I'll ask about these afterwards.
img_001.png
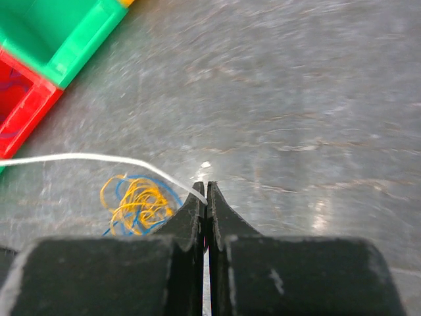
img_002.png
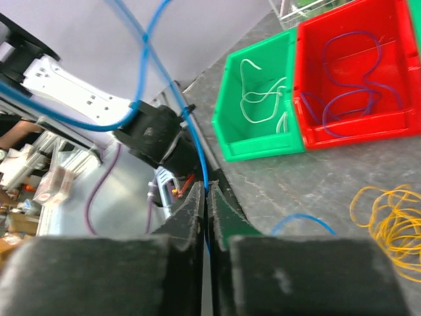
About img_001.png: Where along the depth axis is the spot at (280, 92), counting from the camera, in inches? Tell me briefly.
About 9.9 inches from the camera.
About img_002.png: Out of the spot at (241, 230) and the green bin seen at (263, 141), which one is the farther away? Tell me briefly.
Probably the green bin seen at (263, 141).
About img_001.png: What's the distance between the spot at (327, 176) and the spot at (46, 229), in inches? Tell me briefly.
Close to 13.2 inches.
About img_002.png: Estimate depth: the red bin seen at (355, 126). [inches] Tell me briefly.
Close to 11.0 inches.
